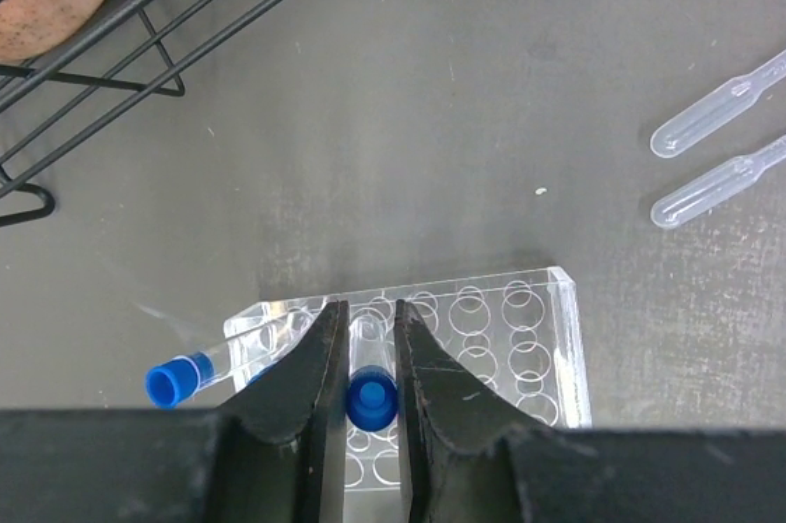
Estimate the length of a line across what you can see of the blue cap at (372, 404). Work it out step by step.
Actual size ≈ 1.4 cm
Edges: (372, 367), (372, 431)
Size in pixels = 431 − 367 = 64 px
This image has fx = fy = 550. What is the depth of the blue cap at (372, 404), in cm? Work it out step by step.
Distance = focal length × actual size / size in pixels = 550 × 1.4 / 64 = 12.0 cm
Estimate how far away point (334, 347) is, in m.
0.108
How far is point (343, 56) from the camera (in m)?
0.227
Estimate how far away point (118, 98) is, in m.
0.249
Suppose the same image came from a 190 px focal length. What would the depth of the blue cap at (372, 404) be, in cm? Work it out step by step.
Distance = focal length × actual size / size in pixels = 190 × 1.4 / 64 = 4.2 cm
